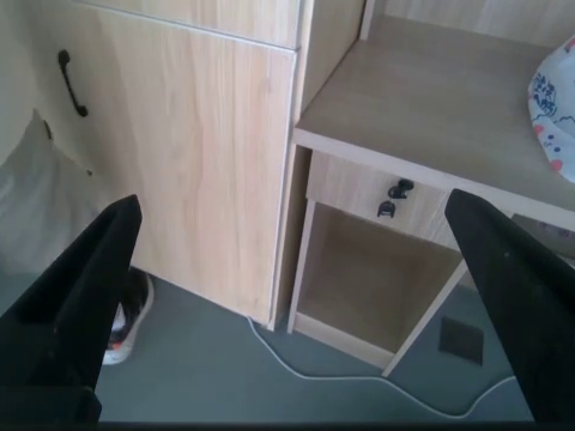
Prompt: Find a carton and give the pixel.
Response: I can't see the carton here.

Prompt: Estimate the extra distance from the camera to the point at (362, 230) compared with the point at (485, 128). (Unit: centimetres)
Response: 54.1 cm more distance.

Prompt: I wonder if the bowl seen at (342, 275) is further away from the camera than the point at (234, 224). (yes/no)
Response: The camera can't see the bowl from here.

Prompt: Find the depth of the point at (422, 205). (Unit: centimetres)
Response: That's 56.8 cm.

